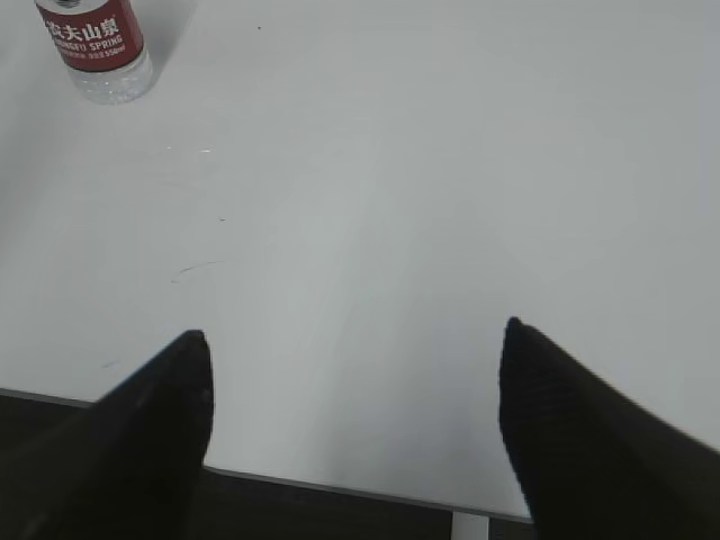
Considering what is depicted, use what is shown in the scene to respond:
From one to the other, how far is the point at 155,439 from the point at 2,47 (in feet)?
1.730

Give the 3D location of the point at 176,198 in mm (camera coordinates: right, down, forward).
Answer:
(-135, -37, 401)

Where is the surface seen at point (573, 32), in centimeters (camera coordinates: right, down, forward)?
(19.6, -20.3, 51.7)

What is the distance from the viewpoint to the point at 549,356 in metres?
0.102

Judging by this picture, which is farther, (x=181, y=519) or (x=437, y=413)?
(x=437, y=413)

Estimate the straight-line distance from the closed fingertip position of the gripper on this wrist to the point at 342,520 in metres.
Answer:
0.217

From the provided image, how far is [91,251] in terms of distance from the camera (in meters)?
0.375

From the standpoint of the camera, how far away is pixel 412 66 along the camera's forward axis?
19.16 inches

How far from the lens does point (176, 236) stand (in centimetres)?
38.4

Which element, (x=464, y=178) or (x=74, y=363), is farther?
(x=464, y=178)

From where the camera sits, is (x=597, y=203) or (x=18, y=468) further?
(x=597, y=203)

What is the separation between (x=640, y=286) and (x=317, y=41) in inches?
13.33

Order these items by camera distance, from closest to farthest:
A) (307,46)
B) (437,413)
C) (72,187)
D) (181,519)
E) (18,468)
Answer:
(18,468), (181,519), (437,413), (72,187), (307,46)

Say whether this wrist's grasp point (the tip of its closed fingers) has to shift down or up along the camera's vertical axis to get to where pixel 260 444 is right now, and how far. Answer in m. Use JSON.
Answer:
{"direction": "down", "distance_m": 0.084}

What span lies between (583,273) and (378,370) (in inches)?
6.13

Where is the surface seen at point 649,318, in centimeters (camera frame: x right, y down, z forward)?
(18.4, 4.4, 35.7)

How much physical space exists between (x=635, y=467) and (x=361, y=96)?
426mm

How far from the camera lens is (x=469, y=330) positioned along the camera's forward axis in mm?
350

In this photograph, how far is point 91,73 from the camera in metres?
0.420

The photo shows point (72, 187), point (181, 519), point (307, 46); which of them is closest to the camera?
point (181, 519)

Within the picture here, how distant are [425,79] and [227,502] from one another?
358mm

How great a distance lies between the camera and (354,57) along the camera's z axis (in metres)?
0.492

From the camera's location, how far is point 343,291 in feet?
1.190

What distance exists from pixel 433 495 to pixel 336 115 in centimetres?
29.2

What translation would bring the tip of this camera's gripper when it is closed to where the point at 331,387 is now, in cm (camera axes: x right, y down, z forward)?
(-1.7, 5.7, 20.8)

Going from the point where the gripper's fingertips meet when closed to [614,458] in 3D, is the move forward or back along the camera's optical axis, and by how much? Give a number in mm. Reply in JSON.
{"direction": "back", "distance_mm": 48}

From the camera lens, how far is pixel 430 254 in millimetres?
380
